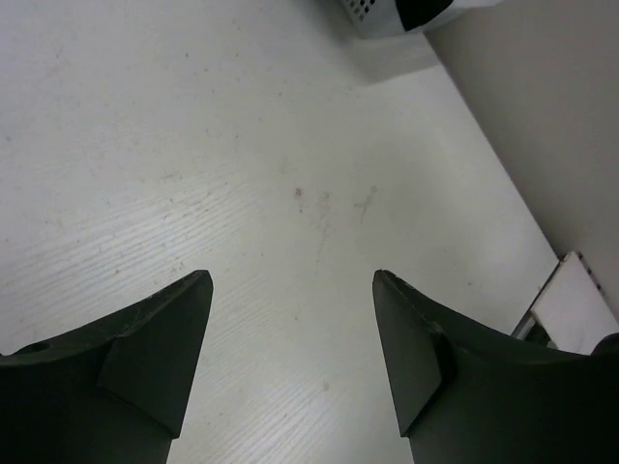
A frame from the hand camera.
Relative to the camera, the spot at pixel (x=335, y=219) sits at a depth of 14.6 in.
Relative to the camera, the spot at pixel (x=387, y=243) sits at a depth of 15.7 in.
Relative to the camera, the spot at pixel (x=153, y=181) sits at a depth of 11.3 in.
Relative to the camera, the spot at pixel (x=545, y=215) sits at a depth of 23.9 in.
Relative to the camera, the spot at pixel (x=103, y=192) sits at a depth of 10.5 in.
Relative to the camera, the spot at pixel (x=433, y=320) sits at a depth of 3.6 in.
